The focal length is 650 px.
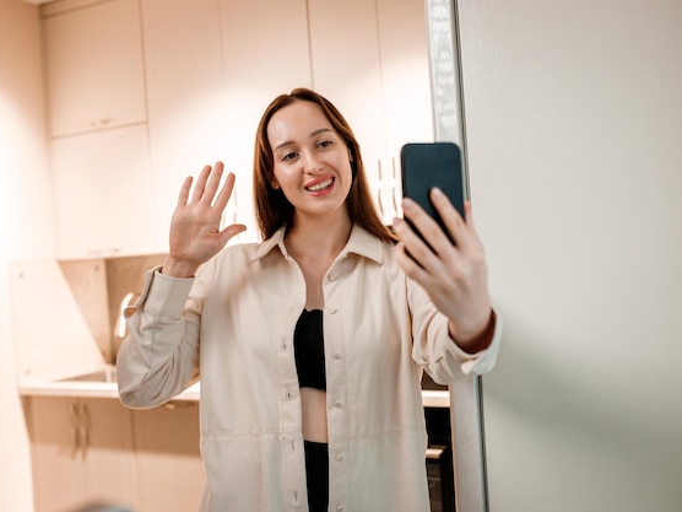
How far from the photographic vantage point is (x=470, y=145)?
676 mm

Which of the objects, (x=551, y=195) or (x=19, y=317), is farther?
(x=19, y=317)

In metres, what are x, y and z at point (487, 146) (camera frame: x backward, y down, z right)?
(-0.67, -0.11, 0.15)

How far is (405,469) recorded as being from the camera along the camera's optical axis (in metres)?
1.02

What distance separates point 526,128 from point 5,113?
9.06ft

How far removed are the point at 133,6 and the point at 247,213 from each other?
41.6 inches

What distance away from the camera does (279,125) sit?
1137mm

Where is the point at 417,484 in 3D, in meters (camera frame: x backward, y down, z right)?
(-1.01, 0.36, 0.12)

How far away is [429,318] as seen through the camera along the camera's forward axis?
35.2 inches

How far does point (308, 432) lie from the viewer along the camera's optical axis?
107 cm

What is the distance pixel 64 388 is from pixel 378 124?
1.69 m

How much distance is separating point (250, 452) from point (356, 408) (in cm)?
19

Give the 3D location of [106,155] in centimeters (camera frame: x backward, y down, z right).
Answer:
(-286, -44, -102)

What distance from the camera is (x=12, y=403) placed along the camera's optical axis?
9.30 feet

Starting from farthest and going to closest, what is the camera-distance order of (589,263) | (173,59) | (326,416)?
(173,59)
(326,416)
(589,263)

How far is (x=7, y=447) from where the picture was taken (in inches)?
111

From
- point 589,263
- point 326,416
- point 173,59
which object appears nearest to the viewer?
point 589,263

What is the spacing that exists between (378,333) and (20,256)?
7.73ft

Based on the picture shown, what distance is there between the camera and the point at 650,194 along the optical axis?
0.61 m

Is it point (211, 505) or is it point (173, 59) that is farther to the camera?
point (173, 59)

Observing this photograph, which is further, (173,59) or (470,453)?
(173,59)

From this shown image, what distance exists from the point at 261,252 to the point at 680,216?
698 millimetres

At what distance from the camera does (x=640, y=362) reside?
24.6 inches
